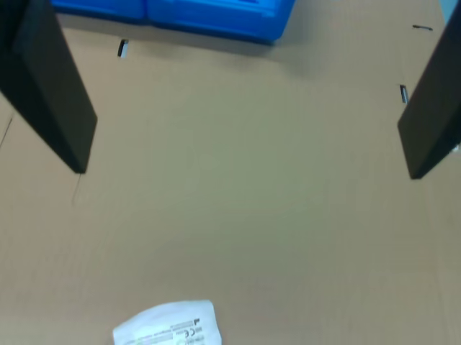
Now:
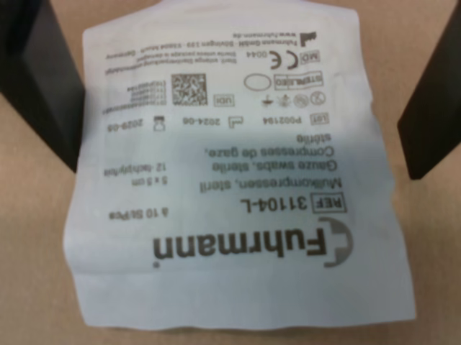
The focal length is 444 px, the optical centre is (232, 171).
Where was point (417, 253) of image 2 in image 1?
out of view
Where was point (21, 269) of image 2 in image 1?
out of view
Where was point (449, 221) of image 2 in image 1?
out of view
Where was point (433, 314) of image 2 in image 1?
out of view
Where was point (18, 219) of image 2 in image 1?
out of view
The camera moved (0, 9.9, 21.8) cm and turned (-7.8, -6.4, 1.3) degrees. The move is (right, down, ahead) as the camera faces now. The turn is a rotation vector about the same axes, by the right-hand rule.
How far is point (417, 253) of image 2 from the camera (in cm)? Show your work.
In image 1: out of view, so can't triangulate
Estimated depth ≈ 11.9 cm
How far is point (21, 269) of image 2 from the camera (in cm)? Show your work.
In image 1: out of view, so can't triangulate
Estimated depth ≈ 11.2 cm
